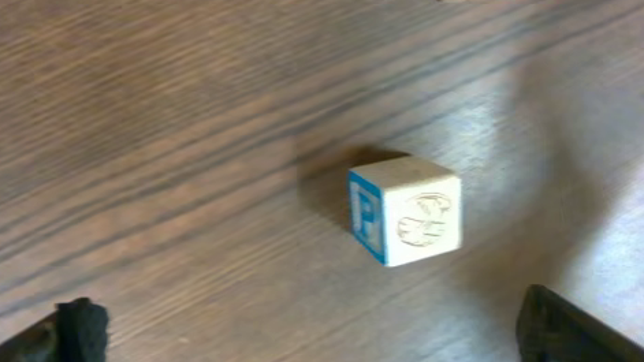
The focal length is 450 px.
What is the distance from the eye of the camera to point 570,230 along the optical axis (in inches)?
9.01

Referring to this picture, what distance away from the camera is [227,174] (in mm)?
160

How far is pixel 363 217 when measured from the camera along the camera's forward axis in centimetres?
16.8

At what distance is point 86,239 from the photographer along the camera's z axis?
5.88 inches

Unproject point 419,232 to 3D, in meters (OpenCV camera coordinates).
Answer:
(0.034, 0.018, 0.158)

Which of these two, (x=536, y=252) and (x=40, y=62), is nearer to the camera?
(x=40, y=62)

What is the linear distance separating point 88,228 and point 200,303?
5.0 cm

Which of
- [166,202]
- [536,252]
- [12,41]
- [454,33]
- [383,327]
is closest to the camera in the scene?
[12,41]

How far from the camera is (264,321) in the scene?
18.2cm

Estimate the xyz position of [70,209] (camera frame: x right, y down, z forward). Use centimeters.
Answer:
(-8.5, 1.0, 14.5)

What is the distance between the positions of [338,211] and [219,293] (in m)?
0.056

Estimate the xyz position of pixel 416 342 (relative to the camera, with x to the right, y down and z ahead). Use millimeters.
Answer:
(44, 76, 214)

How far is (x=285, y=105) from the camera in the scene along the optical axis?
0.528 ft

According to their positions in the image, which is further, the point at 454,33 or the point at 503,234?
the point at 503,234

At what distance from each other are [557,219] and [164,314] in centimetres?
18.6

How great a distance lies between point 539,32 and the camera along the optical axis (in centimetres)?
19.1

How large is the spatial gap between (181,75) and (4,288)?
0.093 metres

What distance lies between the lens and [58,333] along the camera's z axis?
3.26 inches

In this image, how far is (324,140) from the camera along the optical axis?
170 millimetres

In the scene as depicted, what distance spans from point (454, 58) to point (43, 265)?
0.171 meters

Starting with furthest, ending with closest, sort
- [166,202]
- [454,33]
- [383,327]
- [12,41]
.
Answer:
1. [383,327]
2. [454,33]
3. [166,202]
4. [12,41]

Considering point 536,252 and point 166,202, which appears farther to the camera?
point 536,252
